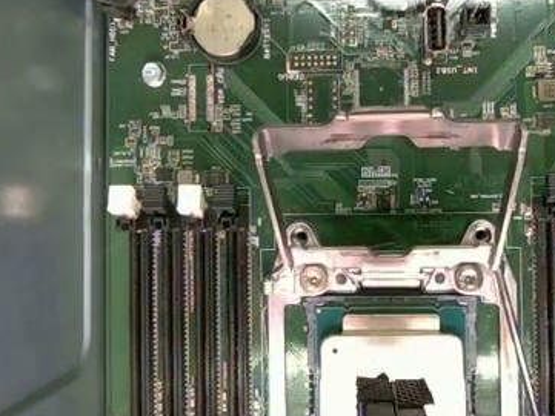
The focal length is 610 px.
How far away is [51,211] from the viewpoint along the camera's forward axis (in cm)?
17.9

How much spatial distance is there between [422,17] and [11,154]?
12.2 centimetres

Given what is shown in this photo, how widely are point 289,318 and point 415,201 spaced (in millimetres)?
53

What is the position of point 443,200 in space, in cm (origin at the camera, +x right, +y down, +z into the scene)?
(5.1, -0.2, 18.3)

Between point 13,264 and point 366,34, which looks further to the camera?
point 366,34

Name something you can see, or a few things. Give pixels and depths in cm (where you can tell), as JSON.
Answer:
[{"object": "coin battery", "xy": [228, 23], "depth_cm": 18.7}, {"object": "cpu cover", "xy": [386, 122]}]

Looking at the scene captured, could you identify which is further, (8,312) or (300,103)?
(300,103)

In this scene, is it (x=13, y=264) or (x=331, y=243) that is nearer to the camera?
(x=13, y=264)

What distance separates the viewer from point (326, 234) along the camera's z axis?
0.622 ft

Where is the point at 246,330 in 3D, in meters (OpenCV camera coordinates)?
(-0.009, 0.038, 0.193)

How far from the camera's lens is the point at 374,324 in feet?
0.595

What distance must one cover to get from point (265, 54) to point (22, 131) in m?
0.073

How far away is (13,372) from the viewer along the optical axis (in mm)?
162

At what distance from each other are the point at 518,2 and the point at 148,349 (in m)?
0.158

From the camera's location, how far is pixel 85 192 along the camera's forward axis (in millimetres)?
196

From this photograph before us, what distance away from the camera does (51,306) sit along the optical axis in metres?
0.179

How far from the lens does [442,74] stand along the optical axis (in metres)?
0.182

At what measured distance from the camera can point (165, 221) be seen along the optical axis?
0.186m
